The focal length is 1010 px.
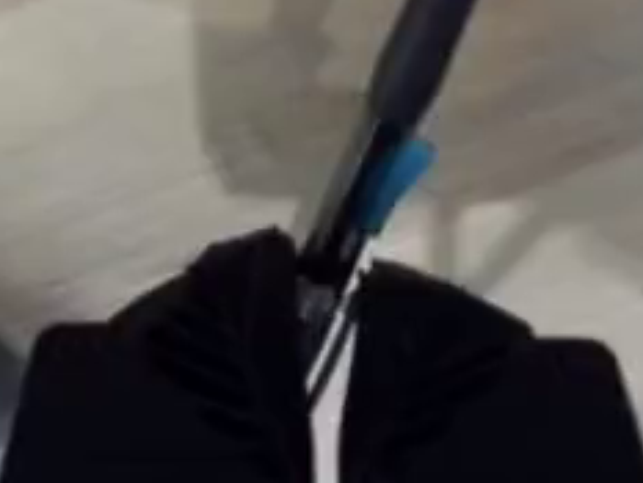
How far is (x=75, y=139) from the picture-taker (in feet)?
0.790

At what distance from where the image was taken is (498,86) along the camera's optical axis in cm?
23.0

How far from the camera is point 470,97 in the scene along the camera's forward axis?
0.761 feet

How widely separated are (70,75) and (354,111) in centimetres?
6.6

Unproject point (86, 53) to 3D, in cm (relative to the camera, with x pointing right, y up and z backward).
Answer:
(-5.3, 4.3, -22.7)

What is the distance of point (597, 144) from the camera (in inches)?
9.39

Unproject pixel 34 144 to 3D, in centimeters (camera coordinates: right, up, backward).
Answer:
(-6.9, 2.3, -24.2)

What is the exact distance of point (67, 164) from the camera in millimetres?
245

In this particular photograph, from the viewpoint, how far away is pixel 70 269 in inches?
10.41

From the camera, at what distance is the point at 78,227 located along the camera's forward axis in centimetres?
25.6

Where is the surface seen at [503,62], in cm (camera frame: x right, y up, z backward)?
(4.1, 4.1, -22.6)

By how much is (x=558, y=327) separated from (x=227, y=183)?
0.098 metres

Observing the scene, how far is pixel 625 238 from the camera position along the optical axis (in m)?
0.255

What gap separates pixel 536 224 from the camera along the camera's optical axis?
0.829 ft
